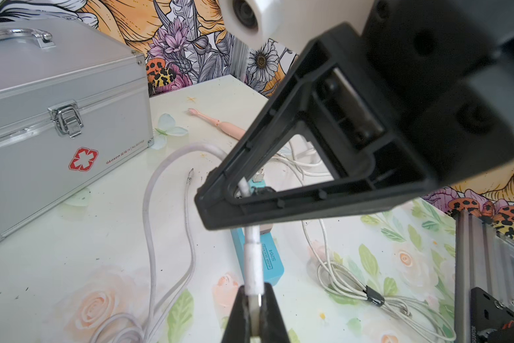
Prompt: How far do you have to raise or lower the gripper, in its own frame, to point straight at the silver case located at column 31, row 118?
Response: 2.8 cm up.

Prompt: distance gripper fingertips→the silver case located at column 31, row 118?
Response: Approximately 30.4 cm.

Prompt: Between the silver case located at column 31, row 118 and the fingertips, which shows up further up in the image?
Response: The silver case located at column 31, row 118.

